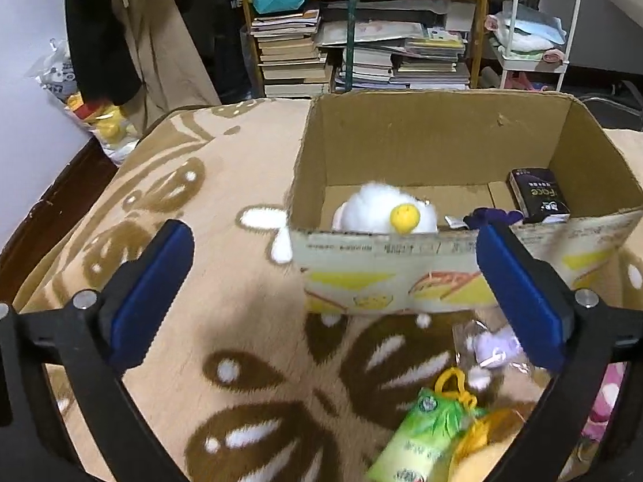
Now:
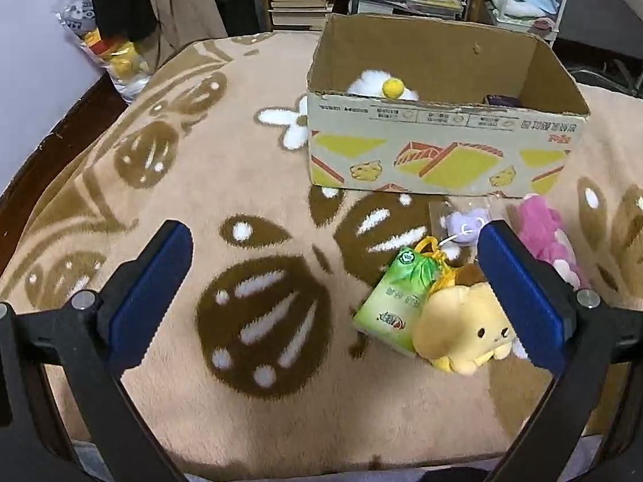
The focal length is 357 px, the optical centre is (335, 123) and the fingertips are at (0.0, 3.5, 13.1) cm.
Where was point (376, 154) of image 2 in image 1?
[385, 285]
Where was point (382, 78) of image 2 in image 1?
[389, 198]
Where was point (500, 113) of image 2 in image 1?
[544, 229]
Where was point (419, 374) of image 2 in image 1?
out of view
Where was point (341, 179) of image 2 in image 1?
[343, 307]
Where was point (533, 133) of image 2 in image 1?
[582, 240]
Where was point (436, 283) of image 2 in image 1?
[465, 438]
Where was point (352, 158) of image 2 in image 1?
[355, 289]
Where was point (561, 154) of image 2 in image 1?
[611, 250]
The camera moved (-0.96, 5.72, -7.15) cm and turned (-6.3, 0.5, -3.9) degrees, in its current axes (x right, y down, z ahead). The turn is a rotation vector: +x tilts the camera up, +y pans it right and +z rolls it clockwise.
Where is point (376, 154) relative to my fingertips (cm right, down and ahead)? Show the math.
Match in image 1: (385, 285)
Lens distortion: too large to triangulate
Depth ≈ 29.1 cm
Right of the camera = (x - centre x) * depth / focal length = (376 - 335) * 29.1 / 357 = 3.3 cm
Down from the camera = (y - centre y) * depth / focal length = (154 - 123) * 29.1 / 357 = 2.5 cm
From the fingertips = (right, down, depth) - fingertips = (3.3, 2.5, 29.1) - (0.0, 3.5, 13.1) = (3.3, -1.0, 16.0) cm
Is that point where the fingertips would close? no
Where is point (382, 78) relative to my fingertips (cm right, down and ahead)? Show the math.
Match in image 1: (389, 198)
Lens distortion: small
Corrected for the turn = (389, 198) rotated by (6.3, -0.5, 3.9) degrees = (381, 161)
Shift in y = 161 - 78 = 83 px
Pixels from centre = 161 - 123 = 38 px
Depth = (focal length * move down - pixels from centre * move ahead) / shift = (357 * 5.72 - 38 * (-7.15)) / 83 = (2042.04 - (-271.7)) / 83 = 2313.74 / 83 = 27.9 cm
Right of the camera = (x - centre x) * depth / focal length = (382 - 335) * 27.9 / 357 = 3.7 cm
Down from the camera = (y - centre y) * depth / focal length = (78 - 123) * 27.9 / 357 = -3.5 cm
From the fingertips = (right, down, depth) - fingertips = (3.7, -3.5, 27.9) - (0.0, 3.5, 13.1) = (3.7, -7.0, 14.8) cm
Is that point where the fingertips would close? no
